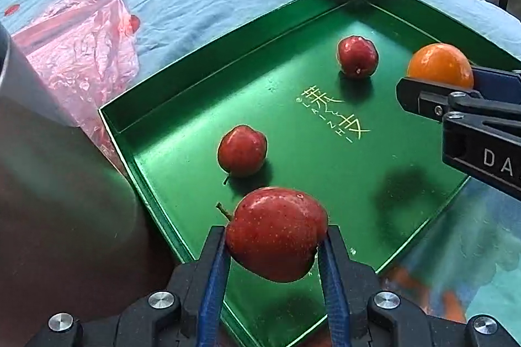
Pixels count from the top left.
Q: Between the red apple and the orange at (439, 65), which would max() with key set to pixel x return, the red apple or the orange at (439, 65)?
A: The orange
Q: Passing an item from the spot of the orange at (439, 65) to the spot of the red apple, which image direction does it move: left or right?
A: Left
Q: Which of the red apple or the orange at (439, 65) would a wiper moving upward from the image's bottom border reach sooner?
A: The red apple
Q: If someone denied that the orange at (439, 65) is nearer the camera than the red apple, would they be right or wrong?
A: Right
